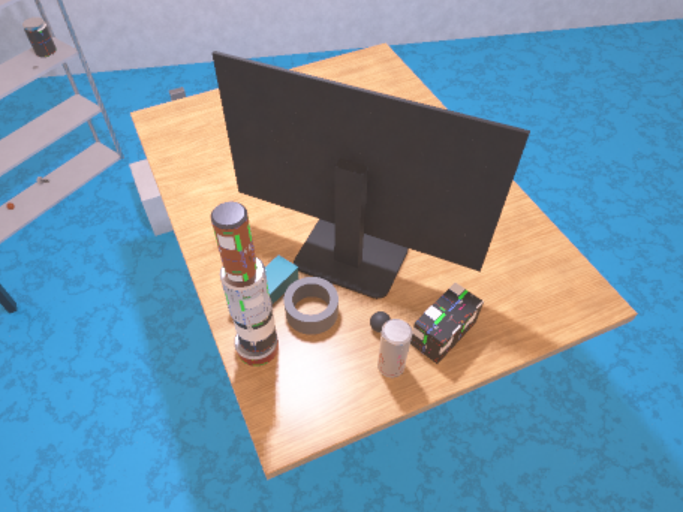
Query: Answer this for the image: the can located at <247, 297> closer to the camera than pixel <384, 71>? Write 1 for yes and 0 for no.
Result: 1
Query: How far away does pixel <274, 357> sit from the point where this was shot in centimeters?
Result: 107.4
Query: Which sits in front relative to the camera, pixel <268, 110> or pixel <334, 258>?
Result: pixel <268, 110>
